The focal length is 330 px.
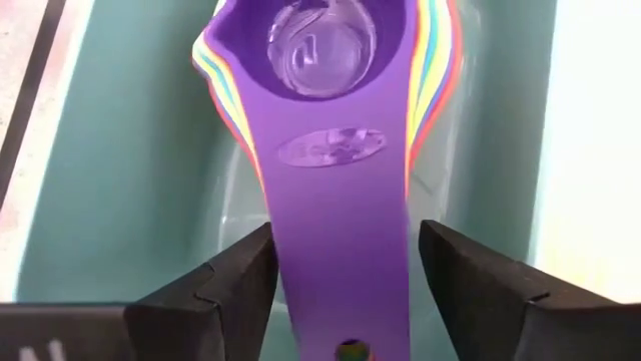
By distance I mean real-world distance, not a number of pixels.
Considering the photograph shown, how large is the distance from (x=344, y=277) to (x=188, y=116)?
102 mm

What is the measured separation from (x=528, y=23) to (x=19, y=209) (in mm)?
278

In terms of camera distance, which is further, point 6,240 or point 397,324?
point 6,240

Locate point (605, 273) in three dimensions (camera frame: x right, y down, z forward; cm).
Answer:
(12.1, 3.8, 13.8)

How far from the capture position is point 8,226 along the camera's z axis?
17.3 cm

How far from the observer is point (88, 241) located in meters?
0.101

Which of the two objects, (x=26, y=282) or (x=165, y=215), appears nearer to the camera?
(x=26, y=282)

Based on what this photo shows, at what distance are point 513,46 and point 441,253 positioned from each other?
0.391 feet

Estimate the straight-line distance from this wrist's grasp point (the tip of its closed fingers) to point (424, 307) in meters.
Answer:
0.058

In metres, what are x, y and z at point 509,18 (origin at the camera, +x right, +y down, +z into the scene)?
(0.090, -0.080, 0.155)

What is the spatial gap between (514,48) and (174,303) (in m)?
0.174

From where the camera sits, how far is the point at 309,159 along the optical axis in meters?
0.076

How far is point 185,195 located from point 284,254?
0.084 m

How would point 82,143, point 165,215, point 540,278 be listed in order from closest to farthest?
point 540,278
point 82,143
point 165,215

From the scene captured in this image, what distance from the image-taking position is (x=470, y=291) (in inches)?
3.05

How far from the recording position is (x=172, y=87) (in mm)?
129

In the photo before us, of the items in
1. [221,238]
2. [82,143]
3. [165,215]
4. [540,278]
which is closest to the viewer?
[540,278]

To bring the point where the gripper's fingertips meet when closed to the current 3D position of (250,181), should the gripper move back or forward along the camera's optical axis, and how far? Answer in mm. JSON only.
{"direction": "forward", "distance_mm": 48}

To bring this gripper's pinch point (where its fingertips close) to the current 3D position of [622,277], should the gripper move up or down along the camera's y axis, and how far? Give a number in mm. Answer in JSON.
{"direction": "down", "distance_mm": 21}

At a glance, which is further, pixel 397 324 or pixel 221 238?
pixel 221 238

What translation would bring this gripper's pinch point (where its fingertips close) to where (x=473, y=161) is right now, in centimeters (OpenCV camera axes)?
(5.9, -2.9, 3.9)

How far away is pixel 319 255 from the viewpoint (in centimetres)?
7.9

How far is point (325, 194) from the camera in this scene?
7.6 centimetres

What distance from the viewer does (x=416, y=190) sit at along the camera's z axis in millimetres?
149

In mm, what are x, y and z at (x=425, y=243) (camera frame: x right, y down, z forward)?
(33, 19, 104)

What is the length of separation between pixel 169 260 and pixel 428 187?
0.391 feet

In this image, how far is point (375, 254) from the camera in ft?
0.255
